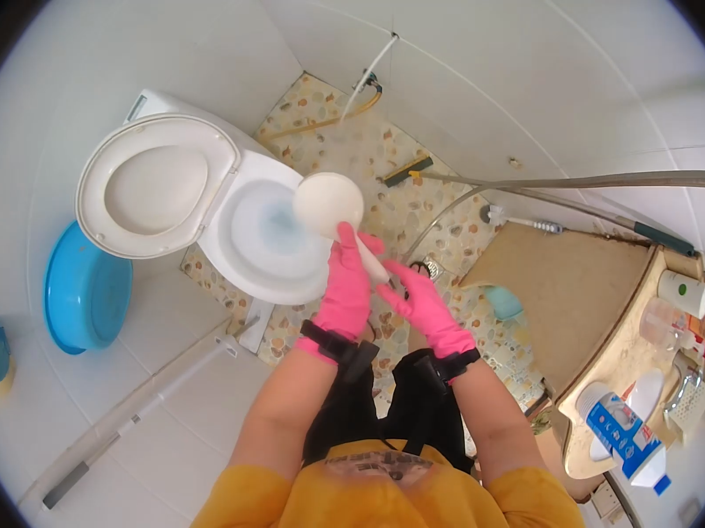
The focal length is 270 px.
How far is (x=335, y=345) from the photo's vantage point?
1.163 ft

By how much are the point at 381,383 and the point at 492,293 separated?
0.65 metres

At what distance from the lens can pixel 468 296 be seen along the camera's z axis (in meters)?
1.06

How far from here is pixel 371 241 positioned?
41.3 cm

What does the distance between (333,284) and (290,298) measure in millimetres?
373

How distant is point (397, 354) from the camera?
1.17 metres

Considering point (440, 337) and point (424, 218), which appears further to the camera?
point (424, 218)

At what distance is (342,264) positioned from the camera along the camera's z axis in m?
0.38

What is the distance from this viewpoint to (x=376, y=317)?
1.10 metres

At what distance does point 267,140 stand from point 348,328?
0.98 metres

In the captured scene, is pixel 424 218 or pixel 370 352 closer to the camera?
pixel 370 352

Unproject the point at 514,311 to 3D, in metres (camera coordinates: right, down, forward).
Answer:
(0.566, 0.162, 0.819)

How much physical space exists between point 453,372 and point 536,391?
118.1 cm

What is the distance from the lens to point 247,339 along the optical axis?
116.9 centimetres

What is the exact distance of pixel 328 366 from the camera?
1.137 ft

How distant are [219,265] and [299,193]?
509 mm

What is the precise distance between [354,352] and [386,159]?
2.778 feet

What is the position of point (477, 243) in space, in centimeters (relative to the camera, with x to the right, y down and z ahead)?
(51.0, -8.7, 102.5)

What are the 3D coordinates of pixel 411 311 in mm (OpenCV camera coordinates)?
(91, 73, 411)

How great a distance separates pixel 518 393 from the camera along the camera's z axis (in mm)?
1100
